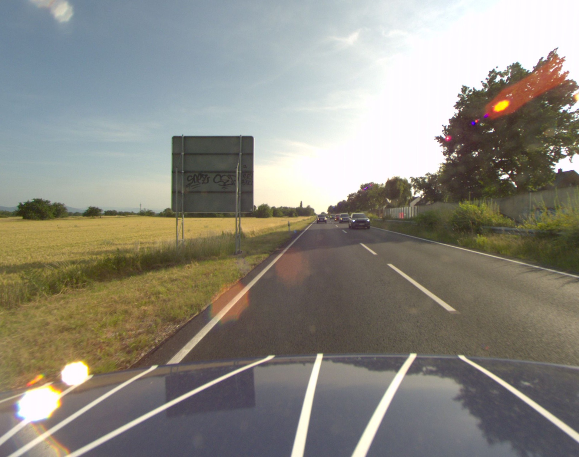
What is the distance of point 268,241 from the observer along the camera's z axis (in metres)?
17.1

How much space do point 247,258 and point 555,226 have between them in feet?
37.8

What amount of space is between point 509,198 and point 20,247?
40890mm

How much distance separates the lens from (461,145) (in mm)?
33161

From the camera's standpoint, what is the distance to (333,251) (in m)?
12.2

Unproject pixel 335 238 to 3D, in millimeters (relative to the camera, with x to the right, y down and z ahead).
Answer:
(3009, 674, 17555)

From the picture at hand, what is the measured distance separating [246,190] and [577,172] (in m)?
63.7

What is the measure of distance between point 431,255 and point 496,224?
5488mm

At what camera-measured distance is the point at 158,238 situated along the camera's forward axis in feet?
73.8

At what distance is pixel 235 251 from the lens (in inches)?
501

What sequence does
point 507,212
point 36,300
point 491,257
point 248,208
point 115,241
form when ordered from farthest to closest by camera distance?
1. point 507,212
2. point 115,241
3. point 248,208
4. point 491,257
5. point 36,300

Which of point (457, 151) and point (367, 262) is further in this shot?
point (457, 151)

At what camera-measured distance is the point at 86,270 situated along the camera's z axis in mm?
9405

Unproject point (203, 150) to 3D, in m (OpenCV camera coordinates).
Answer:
(-3.58, -3.31, 12.09)

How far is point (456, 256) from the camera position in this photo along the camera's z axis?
939 centimetres

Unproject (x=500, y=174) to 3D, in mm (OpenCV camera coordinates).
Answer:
(27949, -7127, 33190)

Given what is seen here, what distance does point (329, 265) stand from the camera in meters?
8.71

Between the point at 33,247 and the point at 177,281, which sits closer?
the point at 177,281

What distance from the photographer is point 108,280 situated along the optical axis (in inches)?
377

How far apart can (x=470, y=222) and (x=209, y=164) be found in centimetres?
1324

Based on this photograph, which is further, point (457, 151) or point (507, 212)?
point (457, 151)

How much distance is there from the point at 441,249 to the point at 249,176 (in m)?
8.77

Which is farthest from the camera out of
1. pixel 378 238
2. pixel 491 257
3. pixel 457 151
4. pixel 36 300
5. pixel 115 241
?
pixel 457 151
